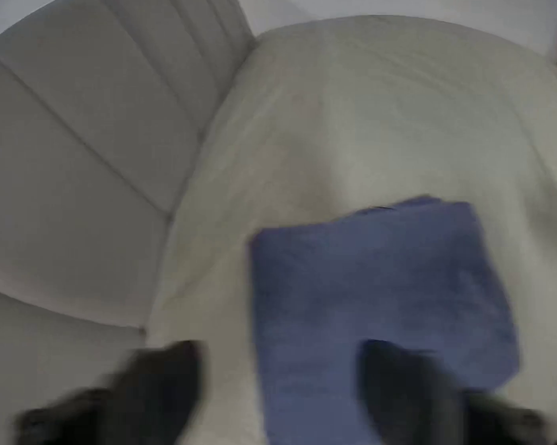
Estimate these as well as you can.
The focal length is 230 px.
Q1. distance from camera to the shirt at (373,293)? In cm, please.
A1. 17.1 cm.

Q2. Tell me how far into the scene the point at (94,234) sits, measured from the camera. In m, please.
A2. 0.191 m.

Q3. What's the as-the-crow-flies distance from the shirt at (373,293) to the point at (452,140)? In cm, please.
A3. 22.0 cm.

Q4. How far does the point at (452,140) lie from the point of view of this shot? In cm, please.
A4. 21.8 cm.

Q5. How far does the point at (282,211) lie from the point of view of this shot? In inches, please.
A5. 9.2 in.

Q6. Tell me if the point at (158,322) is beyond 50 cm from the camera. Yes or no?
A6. No.

